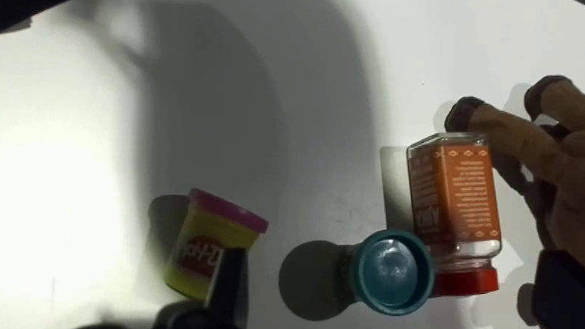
Q1. How far away from the viewer does the point at x=35, y=86 sit? Tell me briefly.
A1. 322 mm from the camera.

Q2. Depth of the orange-labelled jar from the viewer? Tell me briefly.
A2. 352 mm or so.

Q3. Is there a pink-lidded tub in this image?
A3. yes

Q4. depth from camera for the point at x=240, y=121
Answer in a sentence.
A4. Its depth is about 356 mm.

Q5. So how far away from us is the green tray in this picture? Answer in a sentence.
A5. The camera can't see the green tray from here.

Q6. The teal tub is how far from the camera? Tell me briefly.
A6. About 315 mm.

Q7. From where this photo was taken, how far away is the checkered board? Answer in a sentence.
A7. I can't spot any checkered board.

